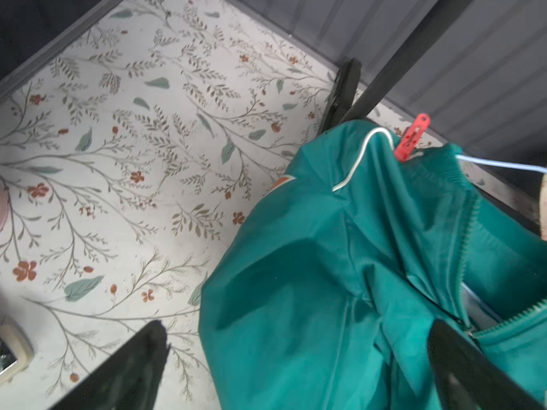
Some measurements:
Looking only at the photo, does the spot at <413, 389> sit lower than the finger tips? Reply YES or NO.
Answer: YES.
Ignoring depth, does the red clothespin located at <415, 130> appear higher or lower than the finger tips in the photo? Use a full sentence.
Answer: The red clothespin located at <415, 130> is higher in the photo.
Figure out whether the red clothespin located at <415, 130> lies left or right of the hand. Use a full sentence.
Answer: Aligning the TCP with the red clothespin located at <415, 130> requires a shift to the right.
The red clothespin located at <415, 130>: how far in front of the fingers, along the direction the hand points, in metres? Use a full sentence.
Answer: The approach-axis offset between the TCP and the red clothespin located at <415, 130> is 0.174 m.
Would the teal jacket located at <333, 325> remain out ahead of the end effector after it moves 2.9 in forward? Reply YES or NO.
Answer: NO
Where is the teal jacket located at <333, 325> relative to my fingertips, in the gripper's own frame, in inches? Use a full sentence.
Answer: In the gripper's frame, the offset from the fingertips to the teal jacket located at <333, 325> is 0.9 in to the right, 2.1 in down and 1.6 in forward.
